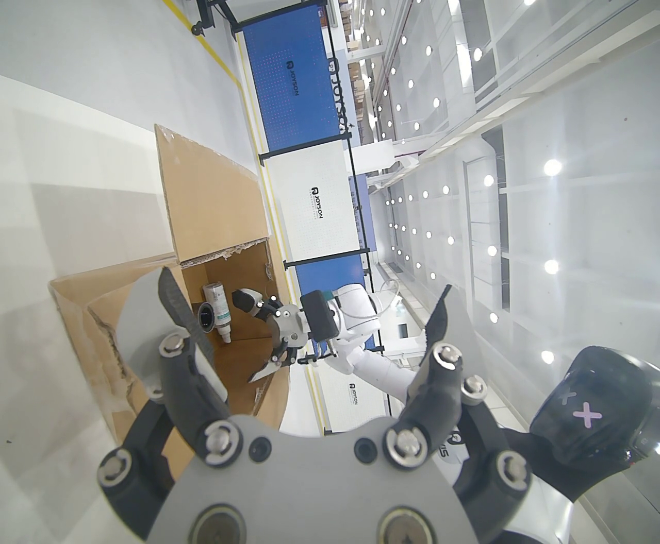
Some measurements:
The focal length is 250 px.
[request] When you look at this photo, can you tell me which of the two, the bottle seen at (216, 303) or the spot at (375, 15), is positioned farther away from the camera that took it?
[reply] Between the spot at (375, 15) and the bottle seen at (216, 303), the one that lies farther from the camera is the spot at (375, 15).
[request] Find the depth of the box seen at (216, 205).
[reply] Seen from the camera, the box seen at (216, 205) lies at a depth of 28 cm.
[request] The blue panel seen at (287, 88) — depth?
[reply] The blue panel seen at (287, 88) has a depth from the camera of 279 cm.
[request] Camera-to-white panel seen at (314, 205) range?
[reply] The white panel seen at (314, 205) is at a depth of 310 cm.
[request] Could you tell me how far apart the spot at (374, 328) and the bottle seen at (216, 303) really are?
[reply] As the crow flies, the spot at (374, 328) to the bottle seen at (216, 303) is 31 cm.
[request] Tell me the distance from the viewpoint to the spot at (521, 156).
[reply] Along the camera's viewing axis, the spot at (521, 156) is 397 cm out.
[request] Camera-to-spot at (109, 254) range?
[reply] Along the camera's viewing axis, the spot at (109, 254) is 32 cm out.
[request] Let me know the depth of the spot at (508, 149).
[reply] The spot at (508, 149) is at a depth of 418 cm.
